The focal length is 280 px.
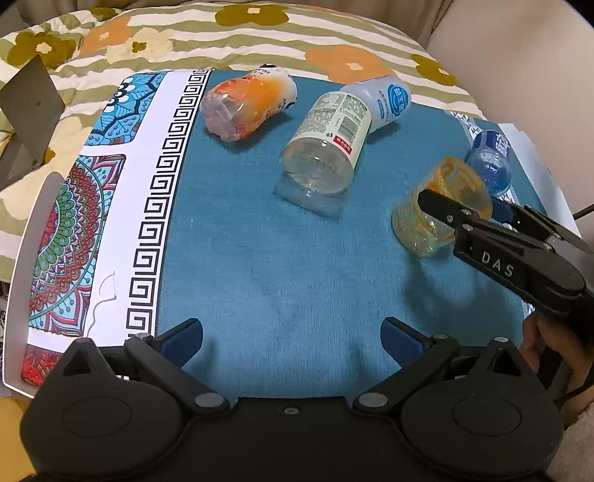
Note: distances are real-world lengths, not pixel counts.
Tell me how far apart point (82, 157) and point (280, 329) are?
0.27 meters

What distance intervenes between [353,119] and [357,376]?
21.1cm

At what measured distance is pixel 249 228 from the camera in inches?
8.89

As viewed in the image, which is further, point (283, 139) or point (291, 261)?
point (283, 139)

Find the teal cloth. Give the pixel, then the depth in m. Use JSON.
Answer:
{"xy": [282, 267], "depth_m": 0.219}

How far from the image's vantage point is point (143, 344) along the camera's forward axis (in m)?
0.09

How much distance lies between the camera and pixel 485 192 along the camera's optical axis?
7.28 inches

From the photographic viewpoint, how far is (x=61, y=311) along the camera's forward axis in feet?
0.55

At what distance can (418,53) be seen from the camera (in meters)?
0.81

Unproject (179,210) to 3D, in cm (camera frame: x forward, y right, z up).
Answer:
(22.1, -9.6, 4.1)

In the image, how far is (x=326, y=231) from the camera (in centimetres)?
23.7

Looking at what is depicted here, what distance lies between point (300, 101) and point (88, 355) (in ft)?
1.06

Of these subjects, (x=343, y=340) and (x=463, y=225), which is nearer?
(x=463, y=225)

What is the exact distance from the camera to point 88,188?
8.32 inches

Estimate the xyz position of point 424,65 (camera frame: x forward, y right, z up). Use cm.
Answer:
(75.4, 48.7, 71.1)

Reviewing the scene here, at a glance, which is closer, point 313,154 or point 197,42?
point 313,154

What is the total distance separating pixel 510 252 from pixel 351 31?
104.8 cm

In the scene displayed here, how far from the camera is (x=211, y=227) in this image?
220 millimetres
